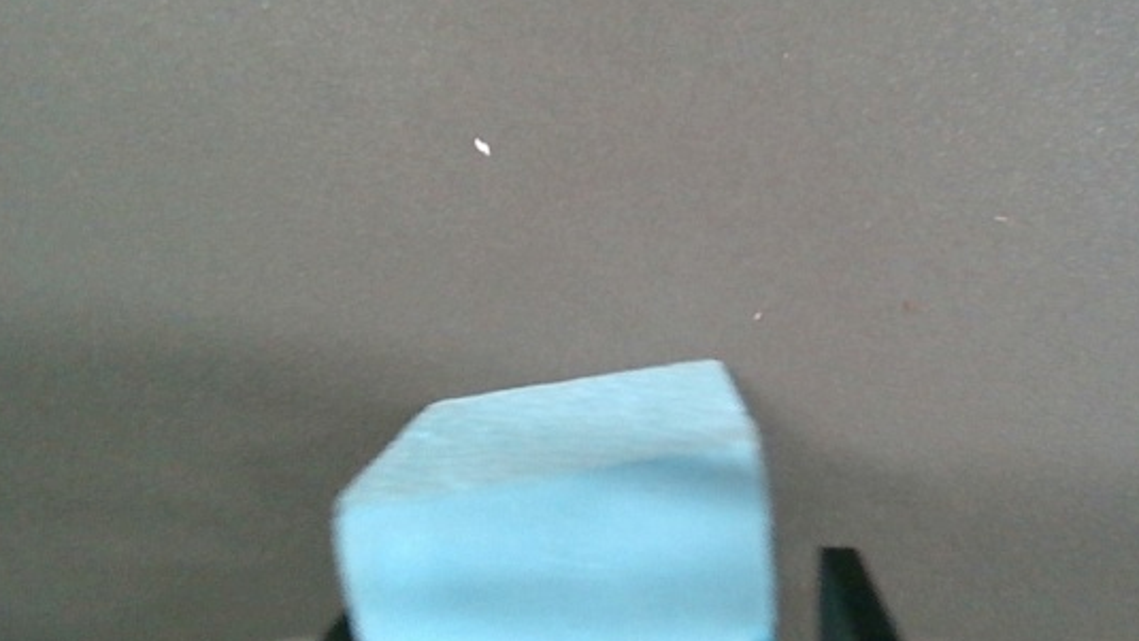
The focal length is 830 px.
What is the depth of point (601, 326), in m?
0.172
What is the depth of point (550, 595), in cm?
11.4
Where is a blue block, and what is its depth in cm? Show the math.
Location: (556, 546)
Edge pixels: (354, 622), (774, 580)
Span in the image = √((774 - 354)² + (622 - 580)²) = 422 px
Real span ≈ 5.9 cm
Depth = focal length × real span / span in the image = 830 × 5.9 / 422 = 11.6 cm
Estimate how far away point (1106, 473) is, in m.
0.181
